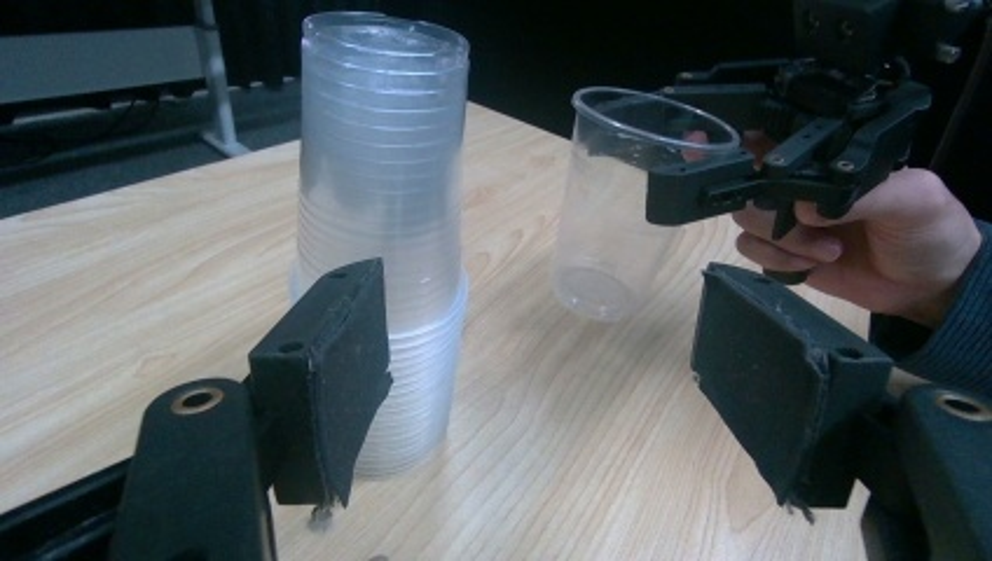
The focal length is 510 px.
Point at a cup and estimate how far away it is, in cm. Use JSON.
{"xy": [604, 211], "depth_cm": 21.8}
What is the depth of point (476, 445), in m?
0.257
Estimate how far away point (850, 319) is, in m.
0.399
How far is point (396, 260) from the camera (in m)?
0.172
